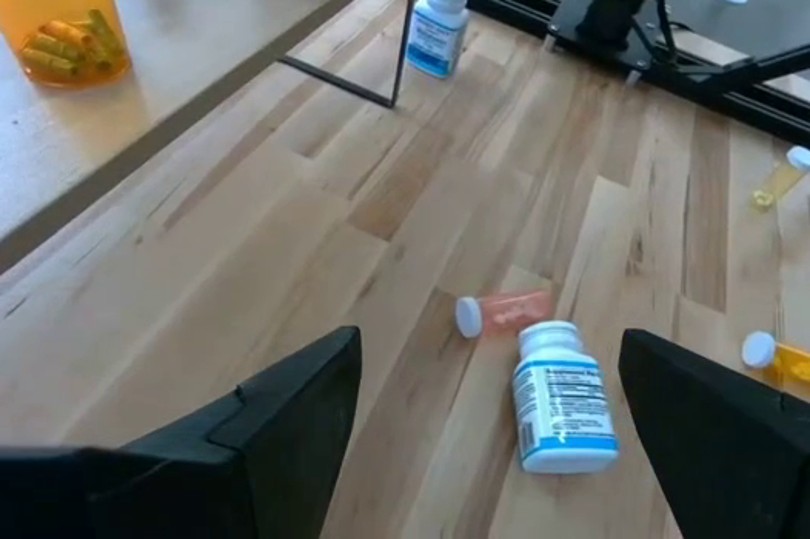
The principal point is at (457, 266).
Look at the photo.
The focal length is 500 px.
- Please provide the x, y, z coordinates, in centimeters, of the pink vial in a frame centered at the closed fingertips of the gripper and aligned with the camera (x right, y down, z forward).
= (1.9, 1.2, 23.1)
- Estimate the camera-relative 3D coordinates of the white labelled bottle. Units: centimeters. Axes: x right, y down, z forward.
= (6.2, 7.7, 28.2)
